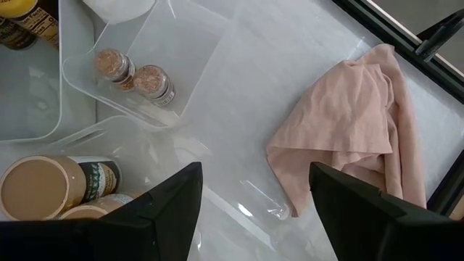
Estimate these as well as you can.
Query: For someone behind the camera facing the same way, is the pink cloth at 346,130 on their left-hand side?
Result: no
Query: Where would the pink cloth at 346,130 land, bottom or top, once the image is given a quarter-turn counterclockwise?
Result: top
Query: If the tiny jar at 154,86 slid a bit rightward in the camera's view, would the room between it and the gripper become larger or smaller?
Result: smaller
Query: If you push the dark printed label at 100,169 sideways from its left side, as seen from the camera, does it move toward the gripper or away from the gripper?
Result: toward the gripper
